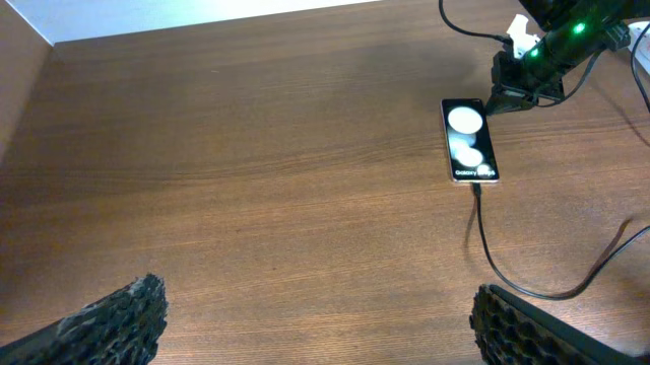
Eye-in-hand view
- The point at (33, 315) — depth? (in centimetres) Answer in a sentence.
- Relative to the camera, the point at (33, 315) sits at a depth of 45.4 cm.
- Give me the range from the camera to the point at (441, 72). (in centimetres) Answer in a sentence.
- The camera is separated from the point at (441, 72) by 62.5 cm.
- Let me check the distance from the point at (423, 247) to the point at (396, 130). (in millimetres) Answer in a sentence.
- The 3D distance between the point at (423, 247) and the point at (396, 130) comes to 209 mm.
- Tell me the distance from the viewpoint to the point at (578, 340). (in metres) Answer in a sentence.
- Measured from the camera, the point at (578, 340) is 0.064 m away.
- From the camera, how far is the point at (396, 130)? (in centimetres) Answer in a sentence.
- The point at (396, 130) has a depth from the camera of 56.7 cm.
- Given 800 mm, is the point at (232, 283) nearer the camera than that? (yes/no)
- yes
